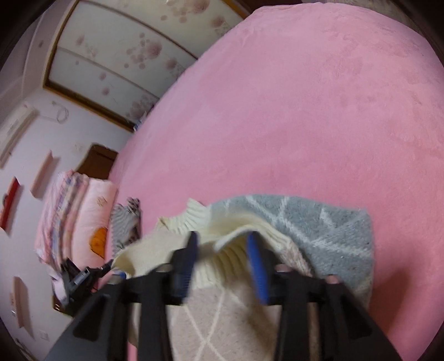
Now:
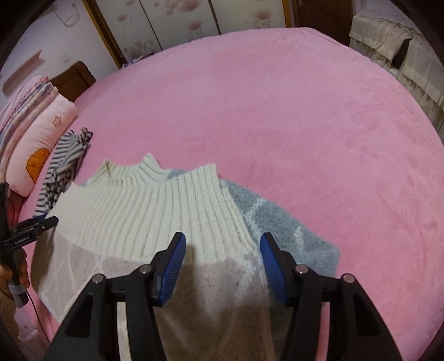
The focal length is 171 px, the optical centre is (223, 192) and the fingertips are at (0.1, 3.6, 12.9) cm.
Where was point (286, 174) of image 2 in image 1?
[300, 164]
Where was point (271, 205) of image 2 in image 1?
[294, 199]
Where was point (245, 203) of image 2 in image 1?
[274, 208]
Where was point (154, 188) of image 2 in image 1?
[205, 225]
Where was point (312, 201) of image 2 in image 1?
[330, 177]
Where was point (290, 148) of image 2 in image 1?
[295, 137]
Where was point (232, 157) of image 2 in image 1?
[253, 171]
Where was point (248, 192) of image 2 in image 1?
[272, 197]
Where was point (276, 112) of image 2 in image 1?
[271, 110]
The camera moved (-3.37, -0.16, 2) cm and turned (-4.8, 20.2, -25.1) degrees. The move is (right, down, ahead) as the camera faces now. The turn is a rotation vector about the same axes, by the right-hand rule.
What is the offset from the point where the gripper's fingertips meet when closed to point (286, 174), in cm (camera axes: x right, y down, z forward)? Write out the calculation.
Same point in image 1: (300, 164)
Lens distortion: too large to triangulate
Depth ≈ 16.1 cm
Right of the camera ≈ 6.2 cm
Down from the camera ≈ -1.8 cm
From the fingertips = (right, down, depth) - fingertips = (6.2, -1.8, 16.1) - (0.1, 3.6, 12.9) = (6.1, -5.4, 3.2) cm
Would closing now pinch that exact spot? no
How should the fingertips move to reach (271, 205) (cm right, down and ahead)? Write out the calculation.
Same point in image 1: (294, 199)
Lens distortion: small
With the camera's turn undone = (294, 199) rotated by (4.8, -20.2, 25.1) degrees = (226, 200)
Disparity in x = 226 - 271 = -45 px
Pixels from centre = 226 - 223 = 3 px
Depth = (focal length * move right - pixels from centre * move ahead) / disparity = (171 * (-3.37) - 3 * 2) / (-45) = (-576.27 - 6) / (-45) = -582.27 / (-45) = 12.9 cm
Right of the camera ≈ 3.8 cm
Down from the camera ≈ 1.0 cm
From the fingertips = (right, down, depth) - fingertips = (3.8, 1.0, 12.9) - (0.1, 3.6, 12.9) = (3.7, -2.6, 0.0) cm
Would closing now pinch that exact spot? no
